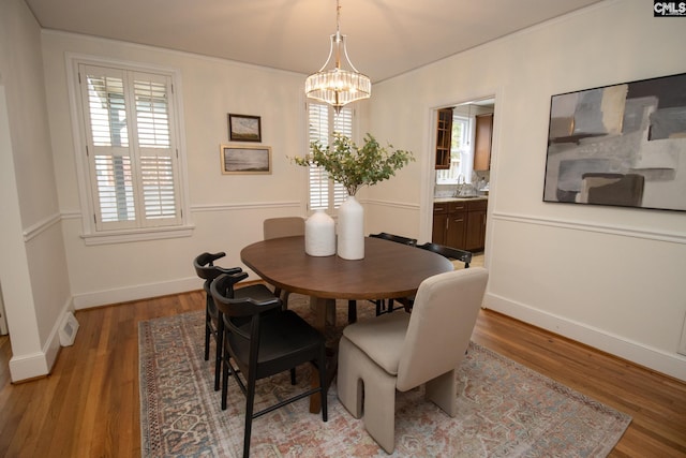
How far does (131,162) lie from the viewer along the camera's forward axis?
336cm

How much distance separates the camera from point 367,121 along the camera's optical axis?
189 inches

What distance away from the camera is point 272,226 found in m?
3.09

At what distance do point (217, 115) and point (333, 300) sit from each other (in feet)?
8.42

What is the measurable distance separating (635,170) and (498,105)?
4.07ft

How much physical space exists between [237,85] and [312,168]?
1.31 meters

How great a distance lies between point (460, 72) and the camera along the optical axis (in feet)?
11.3

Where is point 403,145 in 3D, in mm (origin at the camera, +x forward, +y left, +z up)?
(4230, -764, 1054)

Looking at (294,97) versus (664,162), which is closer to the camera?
(664,162)

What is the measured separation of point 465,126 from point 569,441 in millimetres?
5403

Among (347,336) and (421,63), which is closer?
(347,336)

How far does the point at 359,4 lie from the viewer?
8.08 ft

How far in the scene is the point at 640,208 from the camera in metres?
2.31

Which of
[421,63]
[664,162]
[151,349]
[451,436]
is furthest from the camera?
[421,63]

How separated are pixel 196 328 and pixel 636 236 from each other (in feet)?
11.4

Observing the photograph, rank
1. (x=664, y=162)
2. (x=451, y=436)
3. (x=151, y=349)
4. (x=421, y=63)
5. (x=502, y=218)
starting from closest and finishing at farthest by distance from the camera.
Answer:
(x=451, y=436)
(x=664, y=162)
(x=151, y=349)
(x=502, y=218)
(x=421, y=63)

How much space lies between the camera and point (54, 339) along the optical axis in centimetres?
247

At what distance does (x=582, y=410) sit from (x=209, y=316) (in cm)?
233

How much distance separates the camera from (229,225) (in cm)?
400

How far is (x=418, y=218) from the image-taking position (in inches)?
162

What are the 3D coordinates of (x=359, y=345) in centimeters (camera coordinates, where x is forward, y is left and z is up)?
(172, -9, -60)

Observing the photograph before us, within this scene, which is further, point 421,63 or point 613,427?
point 421,63

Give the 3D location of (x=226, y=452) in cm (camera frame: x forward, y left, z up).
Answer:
(164, 57, -109)
